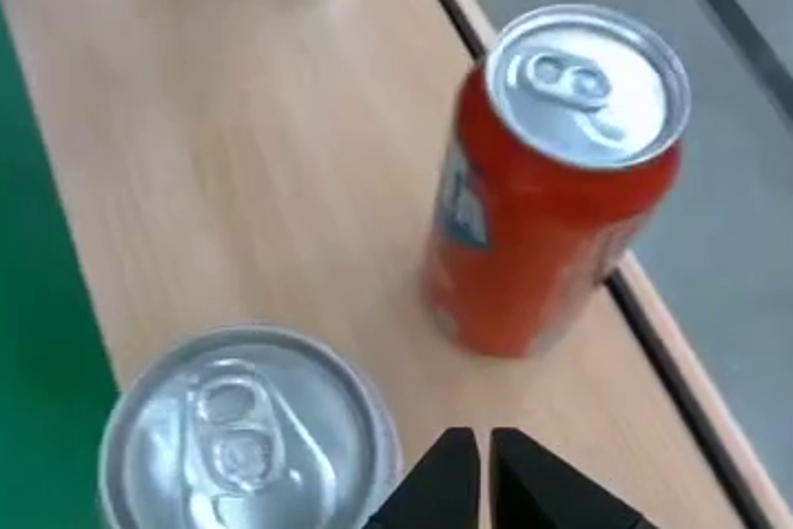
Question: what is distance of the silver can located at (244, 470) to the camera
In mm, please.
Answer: 141 mm

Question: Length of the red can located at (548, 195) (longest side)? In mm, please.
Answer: 123 mm

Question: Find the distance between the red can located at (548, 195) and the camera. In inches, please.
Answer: 7.4 in

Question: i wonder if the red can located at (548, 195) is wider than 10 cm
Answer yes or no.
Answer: No

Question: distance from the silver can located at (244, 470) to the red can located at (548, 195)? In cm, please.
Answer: 10.3 cm

